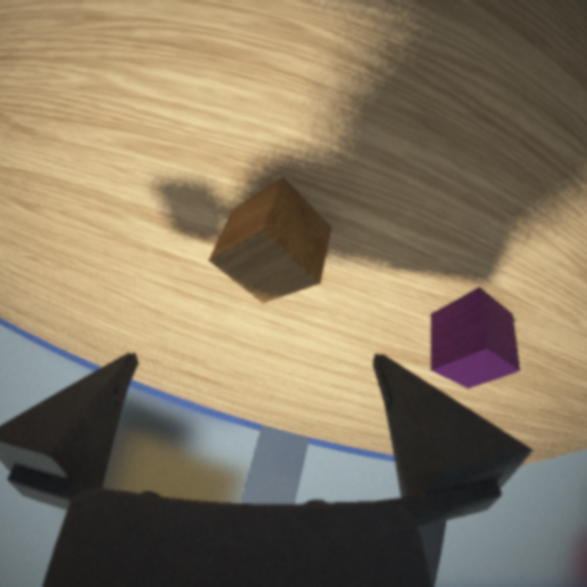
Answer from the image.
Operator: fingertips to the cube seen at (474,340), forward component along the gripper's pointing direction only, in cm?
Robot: 1.8 cm
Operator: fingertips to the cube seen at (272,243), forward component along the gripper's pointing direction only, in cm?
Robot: 1.7 cm
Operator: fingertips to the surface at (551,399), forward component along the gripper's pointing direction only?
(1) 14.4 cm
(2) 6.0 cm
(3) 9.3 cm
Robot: 2
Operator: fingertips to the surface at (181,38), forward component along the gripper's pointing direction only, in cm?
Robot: 2.8 cm
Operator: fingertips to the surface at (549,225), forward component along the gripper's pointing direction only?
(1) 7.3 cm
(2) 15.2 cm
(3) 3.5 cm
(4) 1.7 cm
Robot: 4
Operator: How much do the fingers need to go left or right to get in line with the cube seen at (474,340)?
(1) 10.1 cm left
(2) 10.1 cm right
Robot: 2
